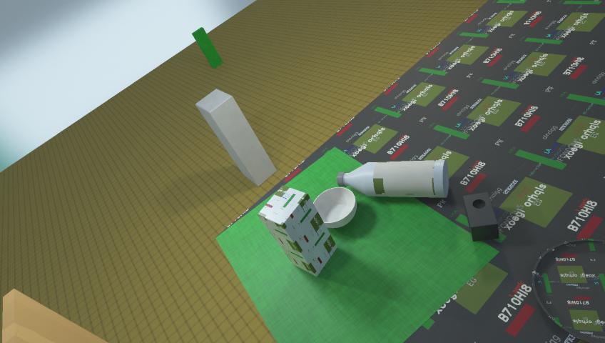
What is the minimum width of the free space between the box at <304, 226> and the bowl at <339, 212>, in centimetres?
1.6
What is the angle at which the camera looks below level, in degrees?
39
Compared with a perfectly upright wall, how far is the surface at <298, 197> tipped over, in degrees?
89
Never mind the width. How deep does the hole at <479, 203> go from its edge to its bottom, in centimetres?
0.8
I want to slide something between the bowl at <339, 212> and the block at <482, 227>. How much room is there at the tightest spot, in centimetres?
18.6
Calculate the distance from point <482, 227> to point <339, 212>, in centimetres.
26.4
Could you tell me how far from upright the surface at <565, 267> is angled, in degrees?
90
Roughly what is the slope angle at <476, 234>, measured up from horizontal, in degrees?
90
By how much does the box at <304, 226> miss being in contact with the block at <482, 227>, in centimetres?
22.9
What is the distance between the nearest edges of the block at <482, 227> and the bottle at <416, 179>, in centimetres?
3.3
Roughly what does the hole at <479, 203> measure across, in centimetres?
1.9
